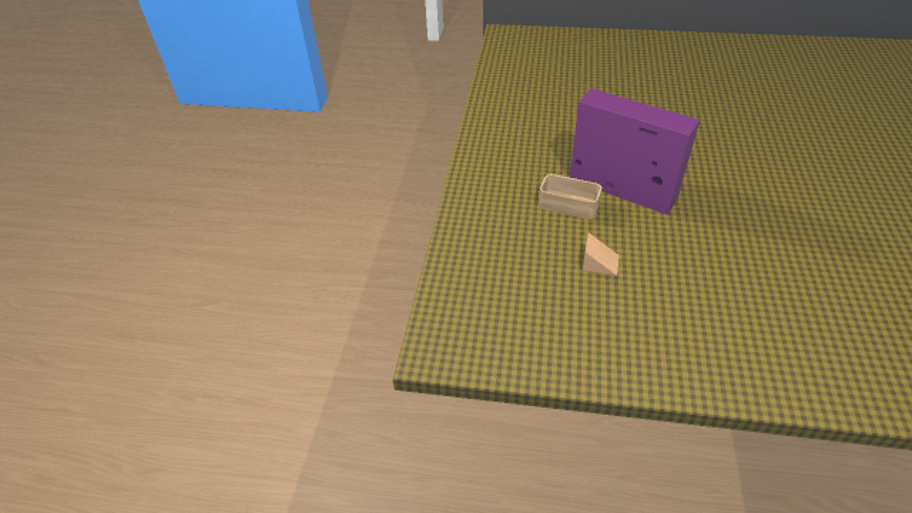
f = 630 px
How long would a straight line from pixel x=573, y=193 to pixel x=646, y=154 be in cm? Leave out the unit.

15.4

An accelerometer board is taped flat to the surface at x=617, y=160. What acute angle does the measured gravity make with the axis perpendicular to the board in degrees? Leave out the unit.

90

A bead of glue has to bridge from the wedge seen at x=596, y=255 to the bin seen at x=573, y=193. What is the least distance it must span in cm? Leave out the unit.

8.1

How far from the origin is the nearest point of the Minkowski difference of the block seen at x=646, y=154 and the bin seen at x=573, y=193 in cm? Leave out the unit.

3.0

